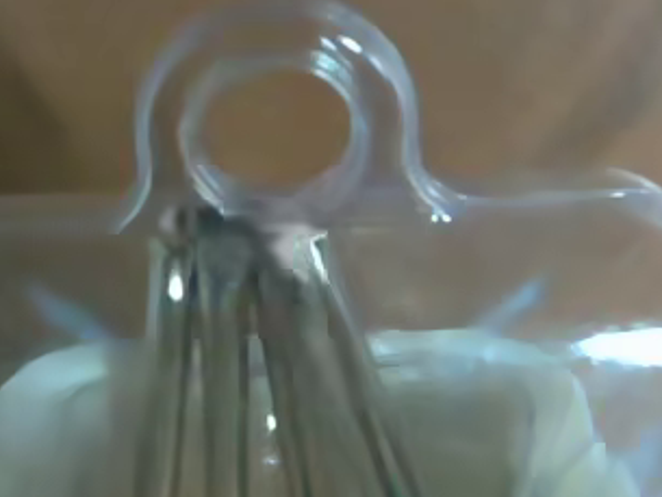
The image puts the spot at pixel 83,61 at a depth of 14.7 centimeters.
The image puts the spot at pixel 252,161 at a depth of 14.8 centimeters.
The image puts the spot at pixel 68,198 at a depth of 15.9 centimeters.
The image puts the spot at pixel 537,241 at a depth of 14.7 centimeters.
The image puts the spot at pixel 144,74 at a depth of 14.7 centimeters.
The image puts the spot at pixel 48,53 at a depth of 14.8 centimeters.
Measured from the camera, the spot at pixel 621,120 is 13.9 centimeters away.
